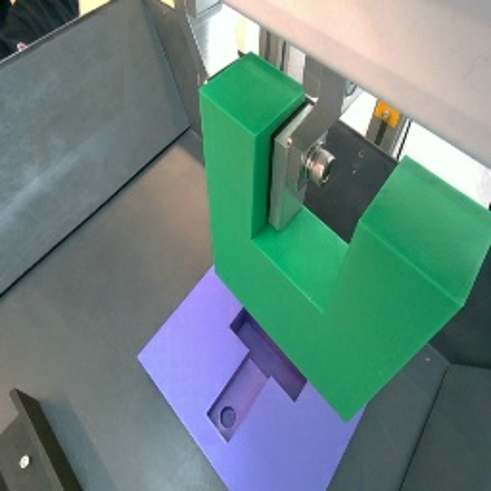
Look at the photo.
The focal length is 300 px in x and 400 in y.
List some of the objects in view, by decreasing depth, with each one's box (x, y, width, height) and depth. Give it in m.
- black metal bracket: [0, 389, 82, 102], 0.361 m
- purple square plate: [138, 269, 223, 222], 0.338 m

